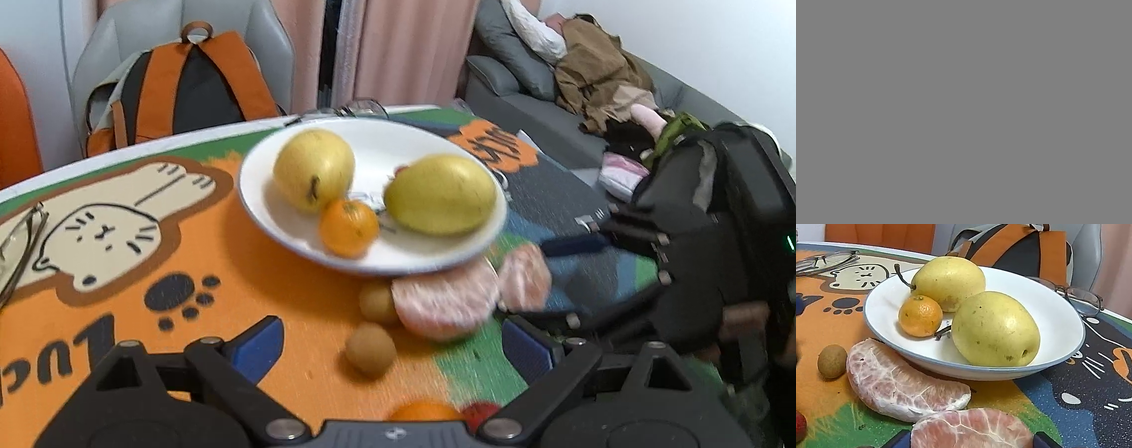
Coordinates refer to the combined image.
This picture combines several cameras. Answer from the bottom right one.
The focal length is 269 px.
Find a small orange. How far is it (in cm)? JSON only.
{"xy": [920, 316], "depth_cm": 22.6}
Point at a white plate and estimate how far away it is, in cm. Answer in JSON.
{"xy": [1060, 306], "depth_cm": 27.1}
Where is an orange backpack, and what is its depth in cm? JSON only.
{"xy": [1024, 249], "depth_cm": 64.1}
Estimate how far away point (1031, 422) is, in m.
0.191
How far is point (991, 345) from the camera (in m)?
0.178
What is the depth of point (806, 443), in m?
0.150
